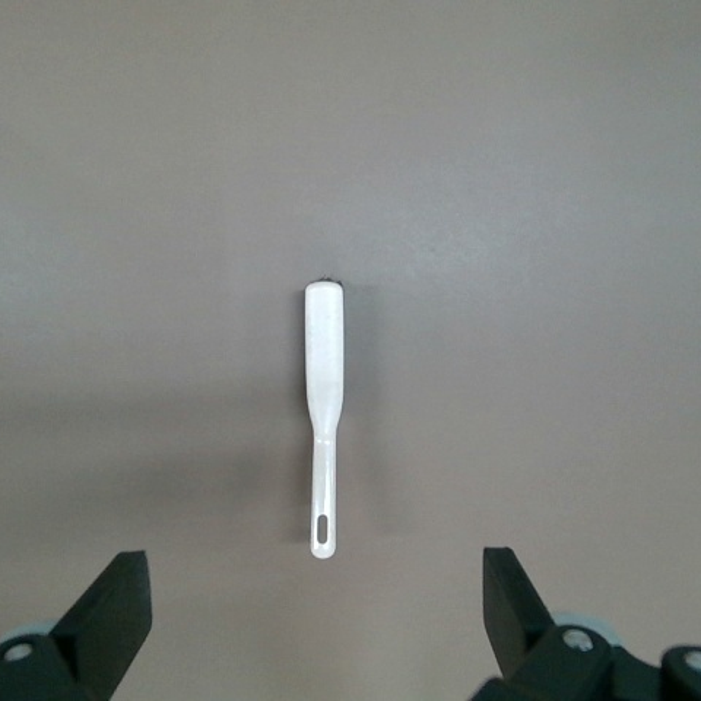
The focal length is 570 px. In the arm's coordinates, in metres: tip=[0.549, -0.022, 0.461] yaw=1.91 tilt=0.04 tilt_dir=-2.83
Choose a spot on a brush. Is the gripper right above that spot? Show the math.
Brush: pixel (323, 380)
Where the gripper would land: (339, 380)
Gap right in the image ≈ -0.016 m
Gap up in the image ≈ 0.002 m
Image right, in the arm's axes = (cos(yaw), sin(yaw)) = (cos(1.91), sin(1.91)) = (-0.333, 0.943)
Image up, in the arm's axes = (-sin(yaw), cos(yaw)) = (-0.943, -0.333)
Move = gap right * image right + gap up * image up = -0.016 * (-0.333, 0.943) + 0.002 * (-0.943, -0.333) = (0.003, -0.016) m
Target = tip + move = (0.549, -0.022) + (0.003, -0.016) = (0.552, -0.038) m
Length of the move = sqrt(0.003^2 + (-0.016)^2) = 0.016 m
Lined up (within 0.02 m)? 0.016 < 0.02, so yes
